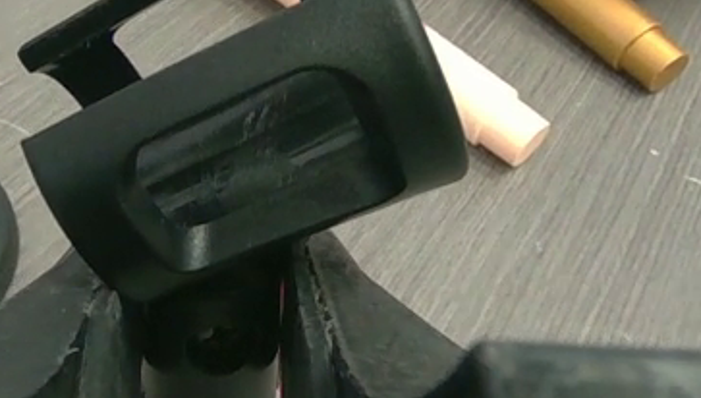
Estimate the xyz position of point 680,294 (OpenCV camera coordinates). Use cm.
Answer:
(12.9, 3.7, 36.0)

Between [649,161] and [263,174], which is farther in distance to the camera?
[649,161]

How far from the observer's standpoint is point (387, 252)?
0.347m

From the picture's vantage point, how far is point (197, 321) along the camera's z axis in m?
0.111

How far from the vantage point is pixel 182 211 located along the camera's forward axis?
93mm

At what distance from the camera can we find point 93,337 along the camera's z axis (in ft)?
0.280

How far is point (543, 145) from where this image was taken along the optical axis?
40.8 cm

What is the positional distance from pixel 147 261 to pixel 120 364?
0.014 m

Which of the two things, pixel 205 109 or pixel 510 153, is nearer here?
pixel 205 109

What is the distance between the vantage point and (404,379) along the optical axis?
0.077m

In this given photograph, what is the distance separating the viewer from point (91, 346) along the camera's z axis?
84mm

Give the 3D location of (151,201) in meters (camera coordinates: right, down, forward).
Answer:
(-0.022, 0.000, 0.092)

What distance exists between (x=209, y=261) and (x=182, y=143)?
0.047 ft

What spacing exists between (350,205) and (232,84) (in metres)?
0.019

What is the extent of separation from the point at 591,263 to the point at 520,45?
0.144 metres

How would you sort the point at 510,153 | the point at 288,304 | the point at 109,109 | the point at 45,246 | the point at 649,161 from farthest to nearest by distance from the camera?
the point at 649,161 > the point at 510,153 > the point at 45,246 > the point at 288,304 > the point at 109,109

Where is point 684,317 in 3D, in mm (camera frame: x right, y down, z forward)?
(128, 45, 353)

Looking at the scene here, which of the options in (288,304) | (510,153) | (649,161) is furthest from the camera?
(649,161)

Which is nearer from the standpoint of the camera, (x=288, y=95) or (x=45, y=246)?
(x=288, y=95)

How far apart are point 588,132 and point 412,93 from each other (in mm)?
349

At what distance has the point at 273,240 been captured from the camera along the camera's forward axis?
0.096m

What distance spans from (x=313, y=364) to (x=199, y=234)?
21mm

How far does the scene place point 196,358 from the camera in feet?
0.378
